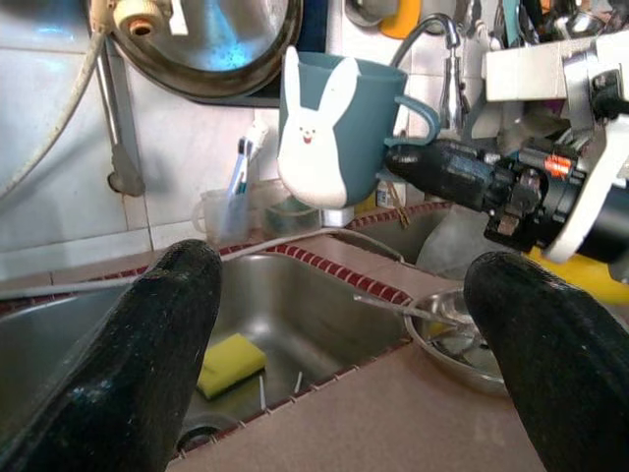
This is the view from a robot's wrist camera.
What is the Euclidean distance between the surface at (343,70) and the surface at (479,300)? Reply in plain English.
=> Close to 172 millimeters.
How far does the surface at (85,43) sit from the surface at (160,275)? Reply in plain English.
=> Best guess: 561 millimeters.
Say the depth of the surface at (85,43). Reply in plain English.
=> 502 millimeters.
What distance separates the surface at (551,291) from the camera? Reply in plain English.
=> Roughly 75 millimeters from the viewpoint.
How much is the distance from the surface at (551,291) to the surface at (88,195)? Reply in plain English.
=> About 586 millimeters, straight-line.
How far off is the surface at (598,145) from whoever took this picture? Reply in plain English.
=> 201 millimeters.
